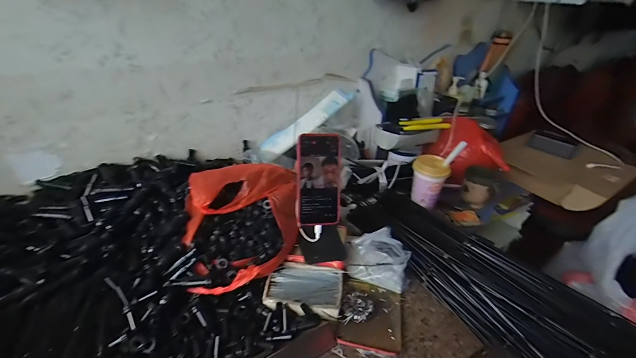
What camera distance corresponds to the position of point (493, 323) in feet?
1.522

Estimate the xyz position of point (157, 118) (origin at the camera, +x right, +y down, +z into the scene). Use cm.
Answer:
(-38.2, -14.4, 70.1)

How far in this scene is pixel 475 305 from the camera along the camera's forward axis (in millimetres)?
484

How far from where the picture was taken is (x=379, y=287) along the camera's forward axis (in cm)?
54.3

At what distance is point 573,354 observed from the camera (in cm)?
40.6

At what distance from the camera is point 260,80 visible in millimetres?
770

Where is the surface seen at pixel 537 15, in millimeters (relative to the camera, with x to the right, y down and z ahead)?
(777, -577, 1038)

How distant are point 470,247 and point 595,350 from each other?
0.728 feet

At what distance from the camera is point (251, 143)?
84.9 cm

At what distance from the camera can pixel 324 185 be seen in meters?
0.531

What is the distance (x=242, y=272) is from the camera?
48.1 centimetres

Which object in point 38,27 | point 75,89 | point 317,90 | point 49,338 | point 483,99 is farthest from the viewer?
point 483,99

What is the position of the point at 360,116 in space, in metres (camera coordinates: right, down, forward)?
(0.136, -0.201, 0.944)

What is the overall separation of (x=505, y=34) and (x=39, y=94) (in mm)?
1382

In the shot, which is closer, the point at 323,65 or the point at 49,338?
the point at 49,338

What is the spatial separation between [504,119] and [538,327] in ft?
3.250

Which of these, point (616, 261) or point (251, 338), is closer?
point (251, 338)

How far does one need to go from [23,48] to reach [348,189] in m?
0.707

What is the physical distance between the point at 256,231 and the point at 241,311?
146 millimetres

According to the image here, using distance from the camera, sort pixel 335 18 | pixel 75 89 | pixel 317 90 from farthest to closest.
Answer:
pixel 317 90
pixel 335 18
pixel 75 89

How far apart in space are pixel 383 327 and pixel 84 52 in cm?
75.1

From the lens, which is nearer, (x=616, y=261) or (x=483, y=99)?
(x=616, y=261)

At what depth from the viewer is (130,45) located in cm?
60.4
